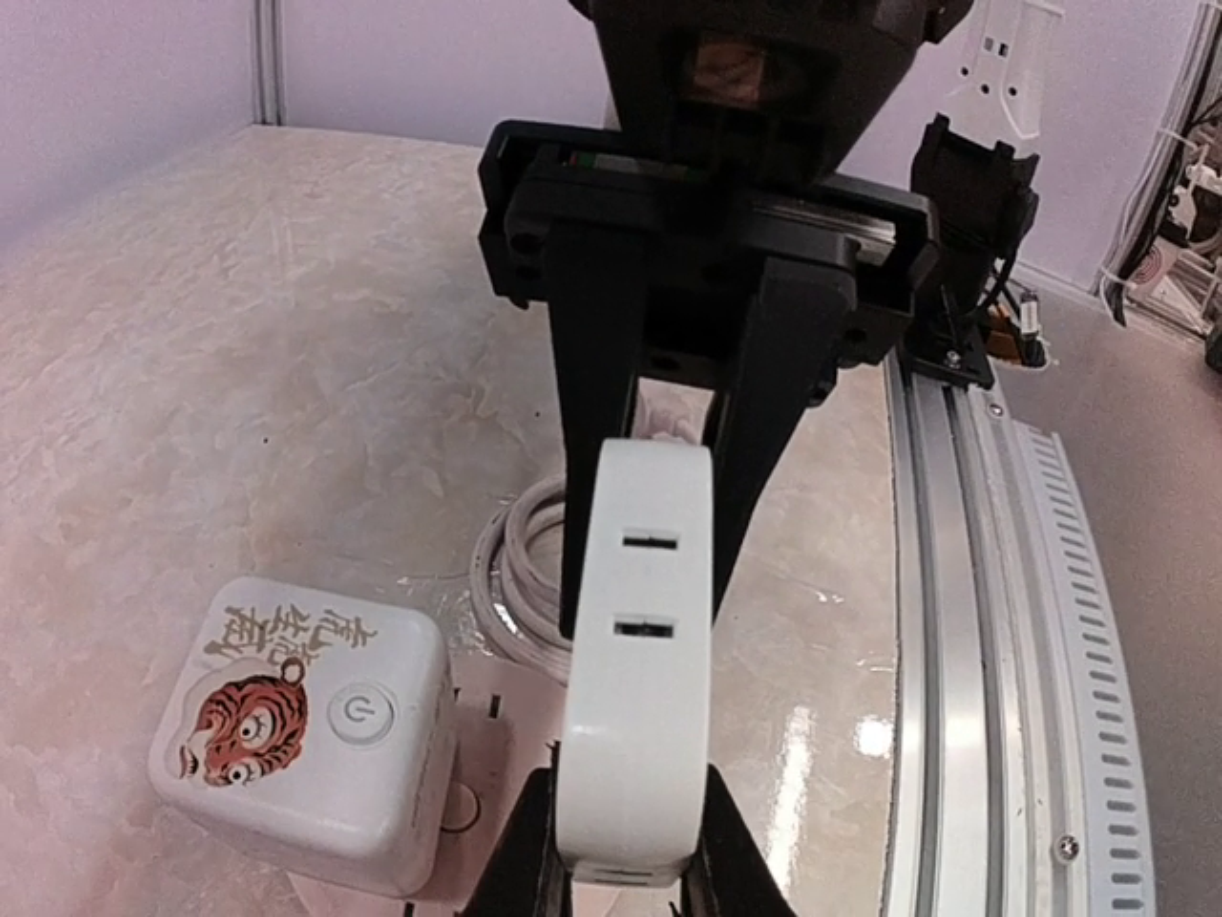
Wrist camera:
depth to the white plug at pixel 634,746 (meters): 0.068
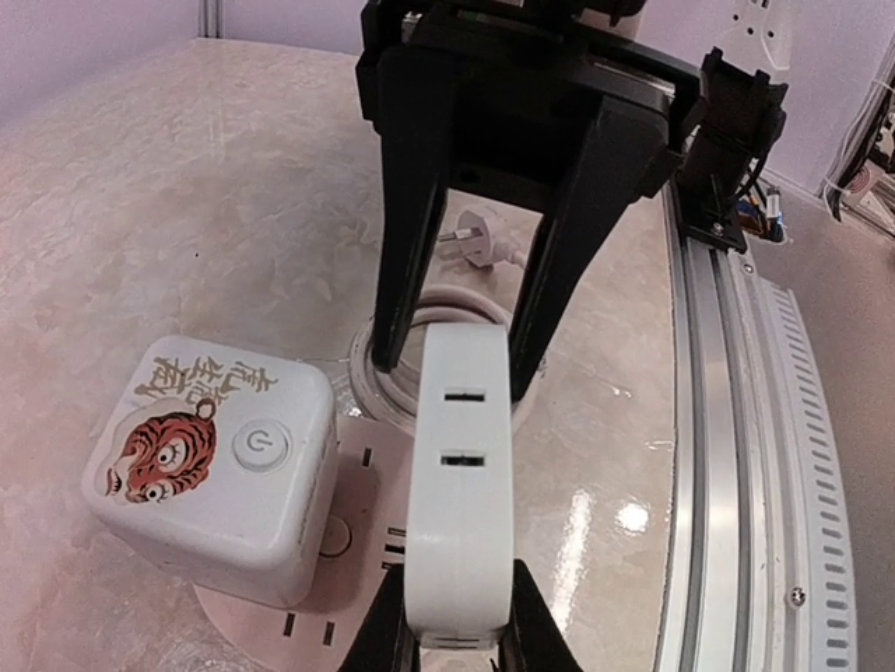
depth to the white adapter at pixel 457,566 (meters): 0.068
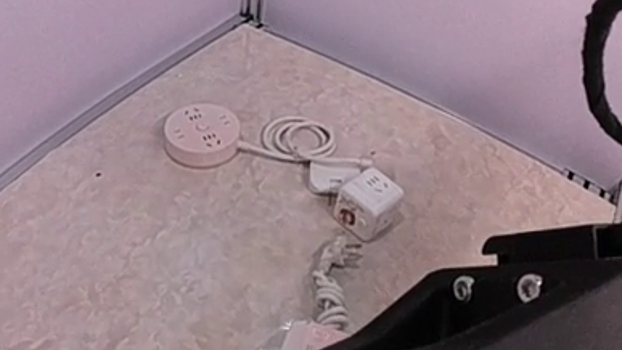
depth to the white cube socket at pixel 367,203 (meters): 0.646
